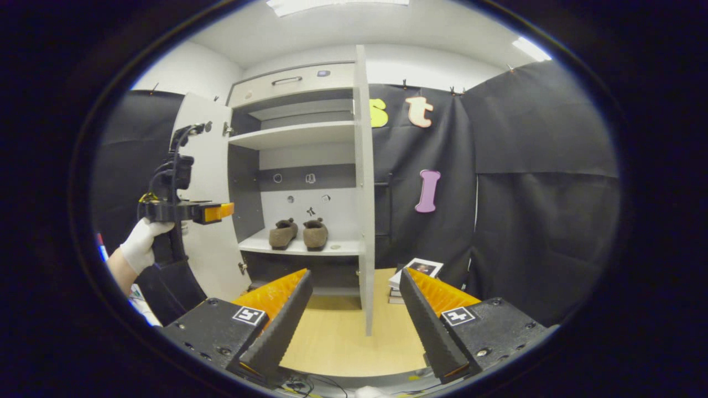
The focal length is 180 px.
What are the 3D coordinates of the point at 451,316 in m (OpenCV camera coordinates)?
(0.050, 0.066, 0.063)

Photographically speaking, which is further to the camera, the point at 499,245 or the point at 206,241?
the point at 499,245

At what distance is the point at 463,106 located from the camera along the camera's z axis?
93.3 centimetres

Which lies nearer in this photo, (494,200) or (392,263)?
(494,200)

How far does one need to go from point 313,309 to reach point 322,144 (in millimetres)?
827

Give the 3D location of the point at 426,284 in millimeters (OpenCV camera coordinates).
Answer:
(54, 69, 110)

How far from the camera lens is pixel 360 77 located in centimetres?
24.3

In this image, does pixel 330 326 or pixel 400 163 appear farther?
pixel 400 163

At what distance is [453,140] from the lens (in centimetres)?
99.4

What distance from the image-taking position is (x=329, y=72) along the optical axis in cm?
45.5

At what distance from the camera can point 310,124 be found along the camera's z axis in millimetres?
488

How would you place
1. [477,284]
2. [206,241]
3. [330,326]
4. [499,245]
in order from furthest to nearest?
[477,284]
[499,245]
[330,326]
[206,241]

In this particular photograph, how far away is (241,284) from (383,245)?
855mm

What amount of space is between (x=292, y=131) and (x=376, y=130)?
0.68 meters

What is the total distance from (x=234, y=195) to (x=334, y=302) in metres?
0.65

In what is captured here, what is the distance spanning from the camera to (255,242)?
1.974ft

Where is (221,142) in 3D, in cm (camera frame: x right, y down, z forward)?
(-44.8, -23.3, 43.5)

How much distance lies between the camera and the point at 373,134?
1.04 m

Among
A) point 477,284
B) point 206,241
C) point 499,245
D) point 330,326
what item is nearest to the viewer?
point 206,241

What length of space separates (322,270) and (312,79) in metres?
0.88

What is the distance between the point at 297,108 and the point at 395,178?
71.6 centimetres

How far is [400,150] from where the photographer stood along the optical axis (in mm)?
1034

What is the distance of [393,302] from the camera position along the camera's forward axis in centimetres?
64.1
